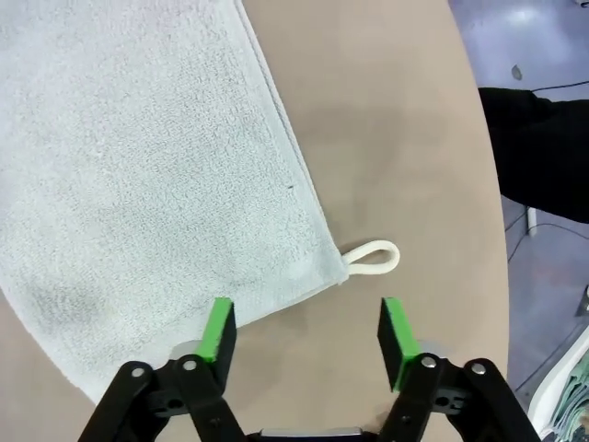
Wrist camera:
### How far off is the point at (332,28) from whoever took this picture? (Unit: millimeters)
156 mm

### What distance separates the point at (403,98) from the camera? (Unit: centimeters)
17.7 cm

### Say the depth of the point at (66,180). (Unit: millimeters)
136 mm

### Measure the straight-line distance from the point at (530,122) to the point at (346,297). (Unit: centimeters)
47.4 cm

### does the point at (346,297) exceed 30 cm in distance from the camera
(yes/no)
No

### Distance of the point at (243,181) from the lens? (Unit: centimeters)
16.2 cm

